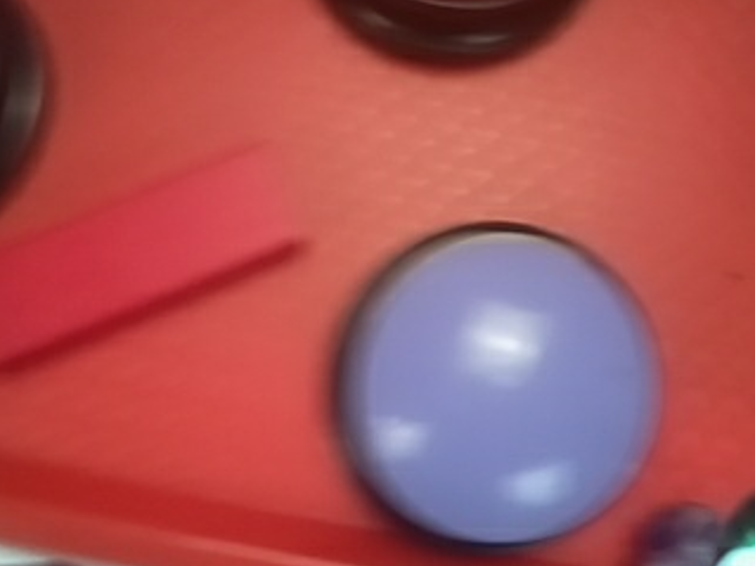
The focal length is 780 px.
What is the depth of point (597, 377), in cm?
18.6
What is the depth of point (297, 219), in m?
0.21
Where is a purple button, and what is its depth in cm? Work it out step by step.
Pixel: (500, 377)
Edges: (341, 387), (659, 387)
Size in pixels = 659 - 341 = 318 px
Physical size: about 7.8 cm
Distance from the camera = focal length * physical size / size in pixels = 780 * 7.8 / 318 = 19.1 cm
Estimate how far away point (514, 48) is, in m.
0.23
